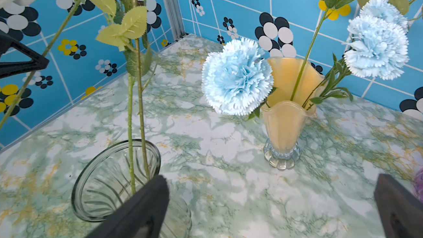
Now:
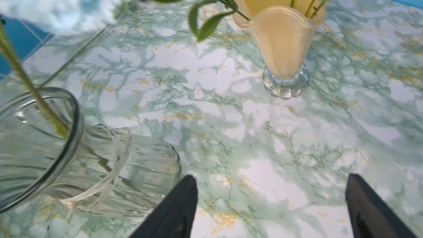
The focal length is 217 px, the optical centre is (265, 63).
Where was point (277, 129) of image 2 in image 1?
[273, 196]
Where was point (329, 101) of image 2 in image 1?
[316, 175]
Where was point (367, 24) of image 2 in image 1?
[345, 114]
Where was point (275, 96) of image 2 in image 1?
[273, 167]
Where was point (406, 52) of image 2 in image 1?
[374, 140]
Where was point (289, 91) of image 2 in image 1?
[284, 164]
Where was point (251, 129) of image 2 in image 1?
[252, 195]
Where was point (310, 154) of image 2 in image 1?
[300, 220]
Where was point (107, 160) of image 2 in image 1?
hidden
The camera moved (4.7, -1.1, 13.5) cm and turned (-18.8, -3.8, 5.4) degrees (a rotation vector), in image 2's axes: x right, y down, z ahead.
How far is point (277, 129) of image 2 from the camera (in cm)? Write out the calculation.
In image 1: (273, 196)
Lens distortion: small, but non-square pixels can throw off triangulation
Estimated depth ~ 37.8 cm
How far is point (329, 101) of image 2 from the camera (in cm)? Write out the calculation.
In image 1: (316, 175)
Lens distortion: small, but non-square pixels can throw off triangulation
Estimated depth ~ 40.2 cm
